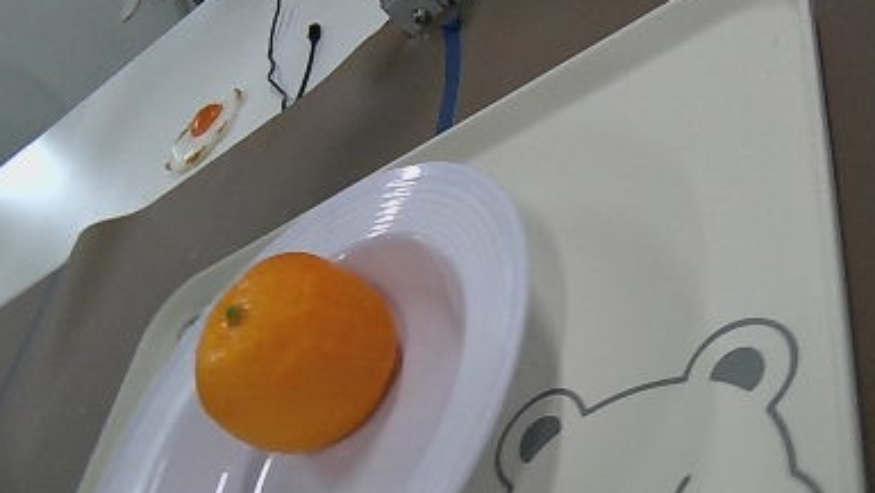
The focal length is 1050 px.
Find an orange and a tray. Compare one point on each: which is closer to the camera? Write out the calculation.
Orange: pixel (298, 341), depth ~ 36.5 cm
Tray: pixel (678, 450), depth ~ 29.0 cm
Compare the depths: 29.0 < 36.5
Closer: tray
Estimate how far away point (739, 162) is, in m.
0.341
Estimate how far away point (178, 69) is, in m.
1.251
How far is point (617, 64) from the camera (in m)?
0.416
